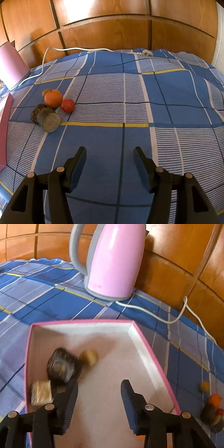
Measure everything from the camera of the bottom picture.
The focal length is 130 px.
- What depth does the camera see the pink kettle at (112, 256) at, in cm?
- About 25.3 cm.
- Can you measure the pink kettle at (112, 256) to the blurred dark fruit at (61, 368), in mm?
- About 258 mm.
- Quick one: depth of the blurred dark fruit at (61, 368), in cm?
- About 14.2 cm.
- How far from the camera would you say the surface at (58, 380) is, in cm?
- About 14.0 cm.
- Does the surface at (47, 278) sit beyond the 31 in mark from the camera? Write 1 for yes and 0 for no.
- 0
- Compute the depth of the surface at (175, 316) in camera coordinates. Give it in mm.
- About 406 mm.
